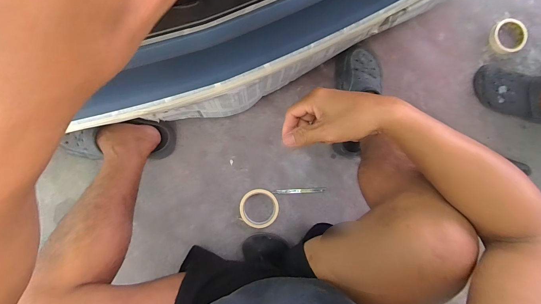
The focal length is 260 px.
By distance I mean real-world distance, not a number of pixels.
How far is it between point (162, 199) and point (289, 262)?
0.36 meters

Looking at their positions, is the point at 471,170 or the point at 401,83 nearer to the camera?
the point at 471,170

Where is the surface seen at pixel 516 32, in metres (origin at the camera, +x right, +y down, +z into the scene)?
(0.716, -0.348, 0.763)

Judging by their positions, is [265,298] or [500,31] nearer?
[265,298]

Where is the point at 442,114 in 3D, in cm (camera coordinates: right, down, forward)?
(47.0, -10.3, 71.2)

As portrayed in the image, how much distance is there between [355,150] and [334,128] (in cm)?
34.2

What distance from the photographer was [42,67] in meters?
0.08

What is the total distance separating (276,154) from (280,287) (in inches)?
14.11

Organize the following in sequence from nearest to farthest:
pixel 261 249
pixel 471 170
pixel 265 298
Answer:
1. pixel 471 170
2. pixel 265 298
3. pixel 261 249

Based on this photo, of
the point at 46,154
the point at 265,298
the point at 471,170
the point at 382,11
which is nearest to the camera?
the point at 46,154

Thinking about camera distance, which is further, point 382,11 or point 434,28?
point 434,28

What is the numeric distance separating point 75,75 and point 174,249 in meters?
0.65

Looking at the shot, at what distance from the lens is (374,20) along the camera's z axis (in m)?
0.53

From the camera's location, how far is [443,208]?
30.9 centimetres

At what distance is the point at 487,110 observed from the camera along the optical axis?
0.74 meters

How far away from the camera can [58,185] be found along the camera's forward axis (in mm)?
614

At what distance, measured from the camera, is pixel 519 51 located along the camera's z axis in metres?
0.77

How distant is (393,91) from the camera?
694 mm

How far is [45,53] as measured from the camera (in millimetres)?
79

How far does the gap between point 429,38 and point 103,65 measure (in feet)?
2.87

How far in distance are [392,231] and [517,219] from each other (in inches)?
4.74

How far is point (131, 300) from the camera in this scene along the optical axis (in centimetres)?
44.0

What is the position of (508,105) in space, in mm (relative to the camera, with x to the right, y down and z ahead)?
(668, -131, 736)
